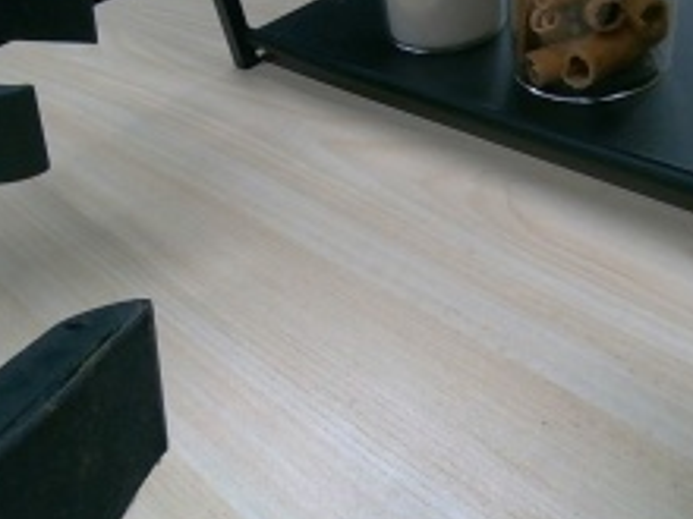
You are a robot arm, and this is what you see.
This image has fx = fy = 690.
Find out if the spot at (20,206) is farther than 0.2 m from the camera Yes
